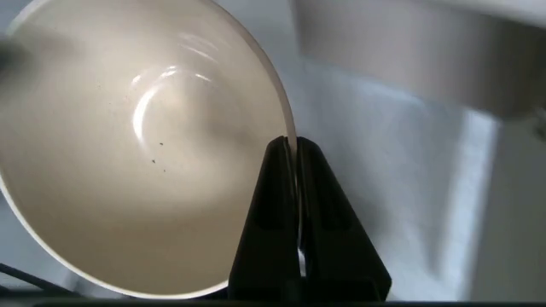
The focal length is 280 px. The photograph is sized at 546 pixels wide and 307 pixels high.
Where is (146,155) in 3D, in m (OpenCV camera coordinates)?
(-0.088, 0.002, 0.197)

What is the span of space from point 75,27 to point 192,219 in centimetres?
13.1

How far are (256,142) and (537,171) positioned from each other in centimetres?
44.8

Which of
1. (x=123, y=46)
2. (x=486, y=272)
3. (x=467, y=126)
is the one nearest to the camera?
(x=123, y=46)

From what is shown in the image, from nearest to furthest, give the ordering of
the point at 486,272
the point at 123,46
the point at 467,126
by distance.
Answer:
1. the point at 123,46
2. the point at 486,272
3. the point at 467,126

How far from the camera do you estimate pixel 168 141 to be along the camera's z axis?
0.197 m

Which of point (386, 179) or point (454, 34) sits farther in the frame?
point (386, 179)

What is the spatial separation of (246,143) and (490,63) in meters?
0.536

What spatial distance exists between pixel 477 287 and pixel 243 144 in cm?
53.5

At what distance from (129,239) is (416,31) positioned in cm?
56.7

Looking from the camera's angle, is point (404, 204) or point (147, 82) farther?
point (404, 204)

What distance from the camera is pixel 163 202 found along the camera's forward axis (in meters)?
0.192

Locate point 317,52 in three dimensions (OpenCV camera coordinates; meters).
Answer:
(0.091, -0.196, 0.545)

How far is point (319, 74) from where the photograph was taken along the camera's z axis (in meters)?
0.672

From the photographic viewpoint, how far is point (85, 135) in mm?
179

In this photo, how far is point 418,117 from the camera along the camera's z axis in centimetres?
63.7

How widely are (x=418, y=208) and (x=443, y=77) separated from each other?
0.975ft

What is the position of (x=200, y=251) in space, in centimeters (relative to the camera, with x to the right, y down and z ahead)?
(-4.2, 5.8, 16.5)

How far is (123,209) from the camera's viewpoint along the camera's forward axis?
181 millimetres

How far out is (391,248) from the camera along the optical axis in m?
0.648

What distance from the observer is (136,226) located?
178 millimetres

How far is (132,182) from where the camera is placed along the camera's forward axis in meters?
0.191
